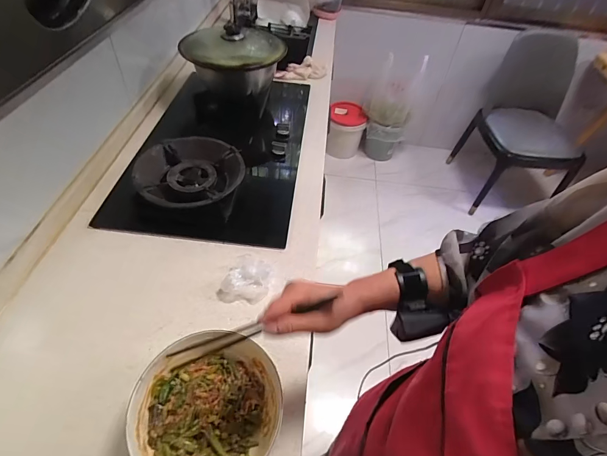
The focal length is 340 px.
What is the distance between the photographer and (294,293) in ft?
1.28

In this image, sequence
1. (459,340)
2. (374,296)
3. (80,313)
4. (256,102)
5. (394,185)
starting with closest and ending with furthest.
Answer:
(459,340), (374,296), (80,313), (256,102), (394,185)

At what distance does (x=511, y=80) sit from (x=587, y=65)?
25.5 cm

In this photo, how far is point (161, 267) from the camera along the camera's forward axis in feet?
2.37

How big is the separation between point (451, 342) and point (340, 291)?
0.14 metres

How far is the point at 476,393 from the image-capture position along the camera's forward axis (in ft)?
0.77

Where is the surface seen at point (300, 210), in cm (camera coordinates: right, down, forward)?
(-1.3, -8.6, 162.4)

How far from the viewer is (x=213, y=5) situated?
4.455ft

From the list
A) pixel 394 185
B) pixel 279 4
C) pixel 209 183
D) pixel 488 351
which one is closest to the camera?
pixel 488 351

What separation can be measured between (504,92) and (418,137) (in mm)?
440

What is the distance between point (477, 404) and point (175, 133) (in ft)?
3.55

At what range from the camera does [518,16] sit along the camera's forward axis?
126.4cm

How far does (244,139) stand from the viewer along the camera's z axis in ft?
3.69

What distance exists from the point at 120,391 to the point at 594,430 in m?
0.61

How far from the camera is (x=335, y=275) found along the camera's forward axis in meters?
1.57

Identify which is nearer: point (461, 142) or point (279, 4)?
point (279, 4)

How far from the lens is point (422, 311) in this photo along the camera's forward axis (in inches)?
16.38

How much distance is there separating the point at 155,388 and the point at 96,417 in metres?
0.12

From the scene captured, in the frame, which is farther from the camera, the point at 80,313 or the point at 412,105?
the point at 412,105

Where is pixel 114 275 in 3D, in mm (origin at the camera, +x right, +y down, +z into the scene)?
(-399, 101, 718)

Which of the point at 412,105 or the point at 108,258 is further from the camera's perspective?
the point at 412,105

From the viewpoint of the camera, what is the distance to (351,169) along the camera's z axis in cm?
188.4

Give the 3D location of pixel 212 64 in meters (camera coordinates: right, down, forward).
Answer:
(-0.243, -0.437, 0.910)
